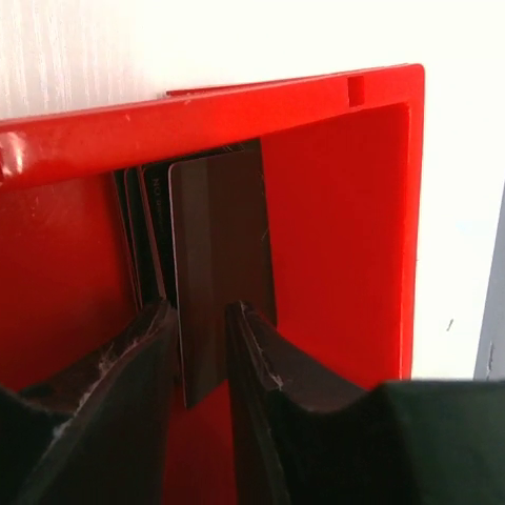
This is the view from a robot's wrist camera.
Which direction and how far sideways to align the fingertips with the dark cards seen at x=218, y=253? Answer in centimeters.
0.6 centimetres to the right
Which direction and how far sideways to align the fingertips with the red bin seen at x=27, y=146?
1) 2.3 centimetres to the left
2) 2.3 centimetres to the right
1)
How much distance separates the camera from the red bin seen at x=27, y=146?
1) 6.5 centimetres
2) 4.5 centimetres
1)
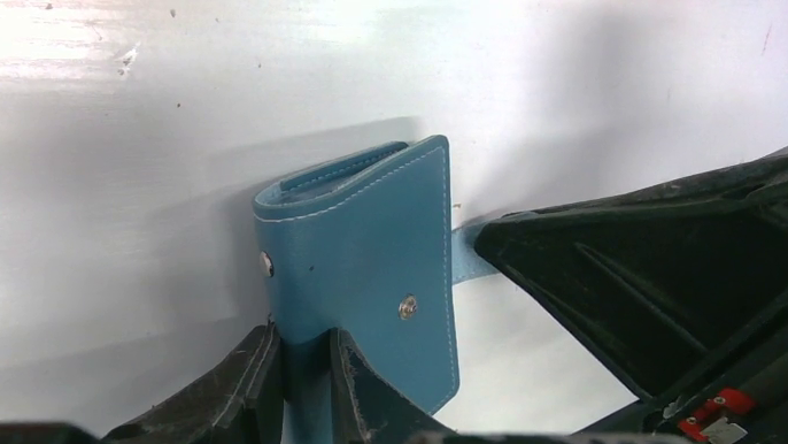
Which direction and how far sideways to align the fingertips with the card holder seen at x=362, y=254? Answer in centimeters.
1.6 centimetres to the right
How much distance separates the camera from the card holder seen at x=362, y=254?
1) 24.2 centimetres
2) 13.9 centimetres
2)
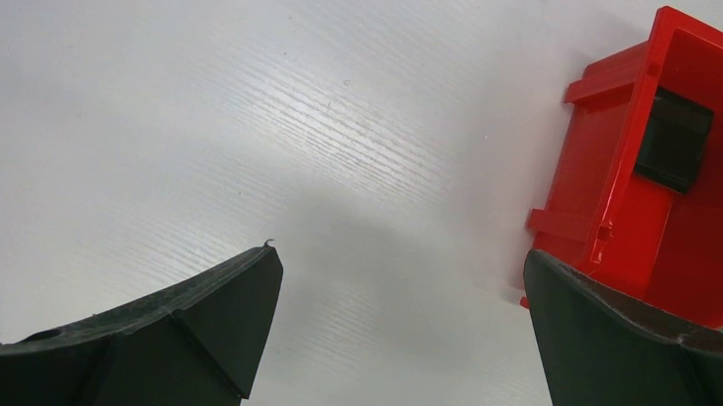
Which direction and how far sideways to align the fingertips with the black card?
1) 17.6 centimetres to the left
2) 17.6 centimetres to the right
2)
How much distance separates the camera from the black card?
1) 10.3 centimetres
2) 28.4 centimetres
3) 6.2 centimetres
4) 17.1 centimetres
2)
